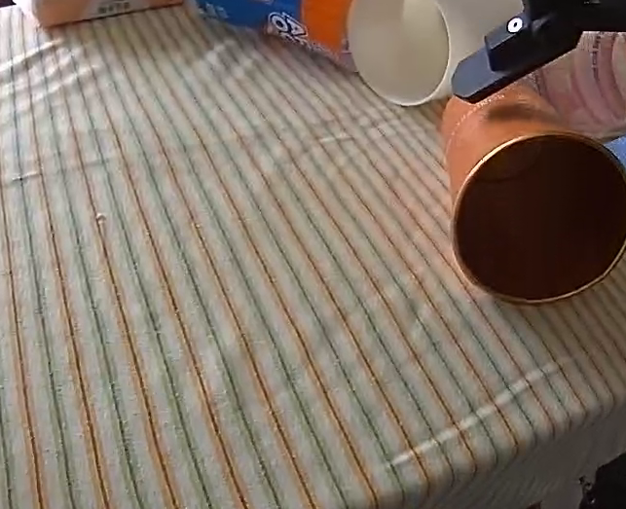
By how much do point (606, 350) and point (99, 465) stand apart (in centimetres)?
19.0

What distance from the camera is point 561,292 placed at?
219mm

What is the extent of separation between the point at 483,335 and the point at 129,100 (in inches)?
7.83

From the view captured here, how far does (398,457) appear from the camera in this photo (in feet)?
0.553

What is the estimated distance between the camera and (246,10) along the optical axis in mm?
331

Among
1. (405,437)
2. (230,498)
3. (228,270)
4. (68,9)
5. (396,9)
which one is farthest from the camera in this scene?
(68,9)

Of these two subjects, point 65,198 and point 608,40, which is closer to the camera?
point 65,198

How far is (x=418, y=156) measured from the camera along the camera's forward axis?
0.284 m

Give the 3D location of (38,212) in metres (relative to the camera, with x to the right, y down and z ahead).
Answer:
(-0.106, -0.019, 0.217)

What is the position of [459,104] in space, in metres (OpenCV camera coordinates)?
(0.063, -0.065, 0.246)

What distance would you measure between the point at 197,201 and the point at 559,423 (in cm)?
15.8

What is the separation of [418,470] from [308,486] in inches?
1.34

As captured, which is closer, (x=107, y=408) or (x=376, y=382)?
(x=107, y=408)

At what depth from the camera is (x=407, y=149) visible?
28.7 centimetres

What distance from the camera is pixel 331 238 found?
0.231 m

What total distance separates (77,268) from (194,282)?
0.042 metres

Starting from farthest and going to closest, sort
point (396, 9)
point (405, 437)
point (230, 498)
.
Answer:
point (396, 9)
point (405, 437)
point (230, 498)

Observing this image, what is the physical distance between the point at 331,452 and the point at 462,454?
0.042m

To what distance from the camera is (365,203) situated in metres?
0.250

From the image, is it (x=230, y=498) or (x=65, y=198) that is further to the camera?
(x=65, y=198)

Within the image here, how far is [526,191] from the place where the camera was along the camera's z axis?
9.43 inches

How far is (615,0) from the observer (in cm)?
16.0

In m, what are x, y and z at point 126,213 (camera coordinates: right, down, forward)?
(-0.071, -0.017, 0.224)
